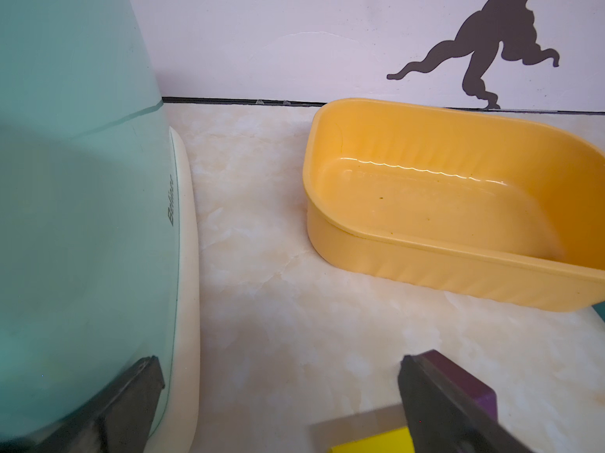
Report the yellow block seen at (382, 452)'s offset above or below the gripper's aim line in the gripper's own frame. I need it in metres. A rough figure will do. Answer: Down 0.07 m.
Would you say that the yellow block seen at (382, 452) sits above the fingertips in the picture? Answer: No.
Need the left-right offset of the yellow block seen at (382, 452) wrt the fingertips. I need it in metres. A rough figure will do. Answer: Right 0.05 m.
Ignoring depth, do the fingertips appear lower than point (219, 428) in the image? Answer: No.
